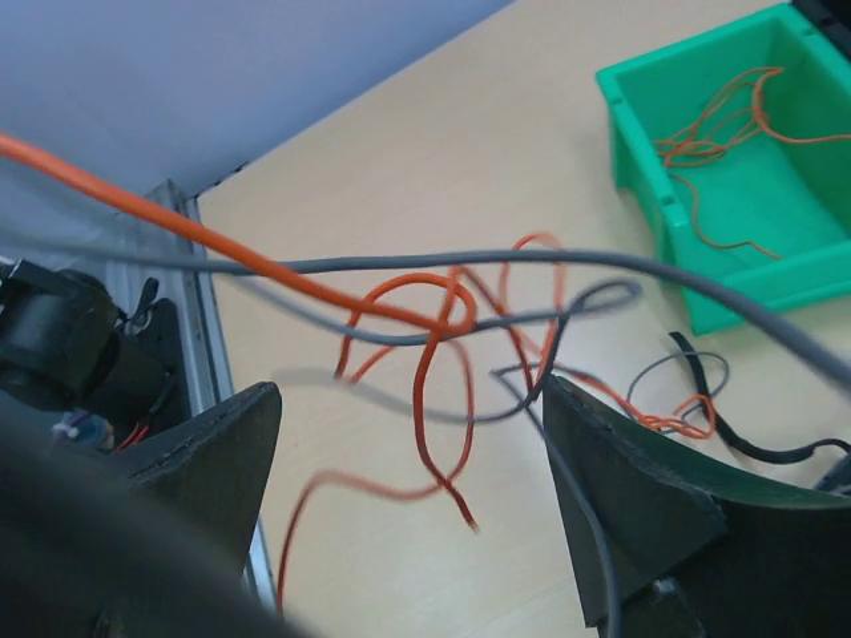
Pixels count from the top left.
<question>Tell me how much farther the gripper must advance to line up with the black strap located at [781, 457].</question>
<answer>31 mm</answer>
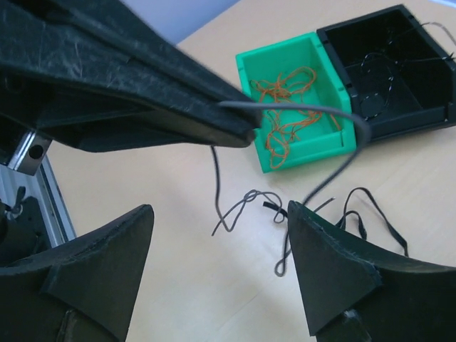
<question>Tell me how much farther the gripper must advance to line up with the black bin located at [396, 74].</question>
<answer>285 mm</answer>
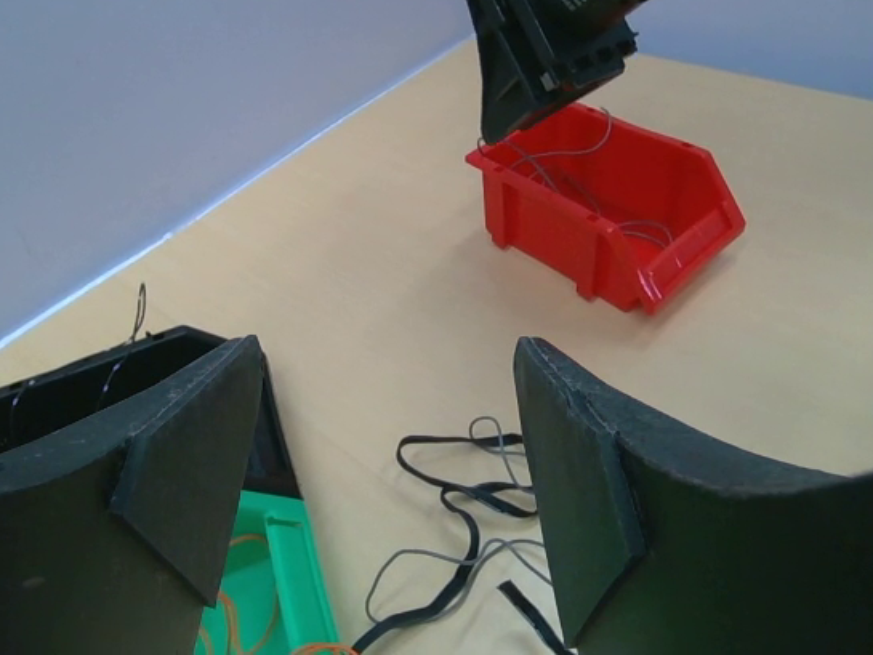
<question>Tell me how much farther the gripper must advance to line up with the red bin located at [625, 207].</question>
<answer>304 mm</answer>
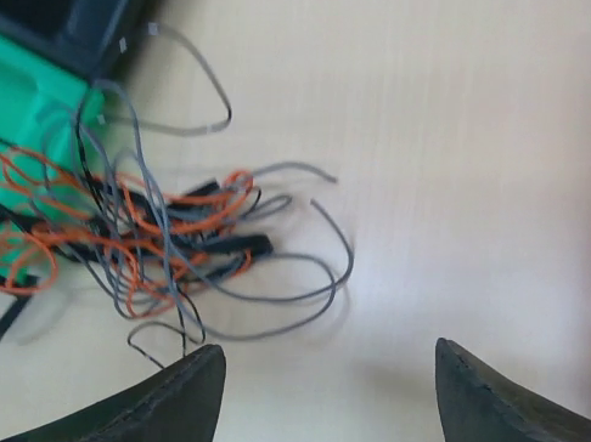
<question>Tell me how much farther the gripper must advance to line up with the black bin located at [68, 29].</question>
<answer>194 mm</answer>
